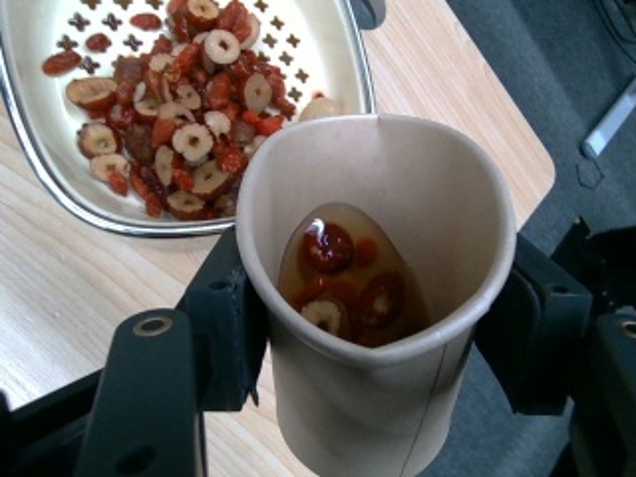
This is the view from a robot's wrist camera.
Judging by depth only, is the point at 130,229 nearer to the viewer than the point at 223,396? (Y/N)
N.
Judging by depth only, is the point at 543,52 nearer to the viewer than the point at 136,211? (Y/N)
N.
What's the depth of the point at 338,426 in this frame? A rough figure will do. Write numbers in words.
Eight centimetres.
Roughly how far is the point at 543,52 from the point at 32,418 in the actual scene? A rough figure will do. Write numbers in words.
One hundred seventy-four centimetres.
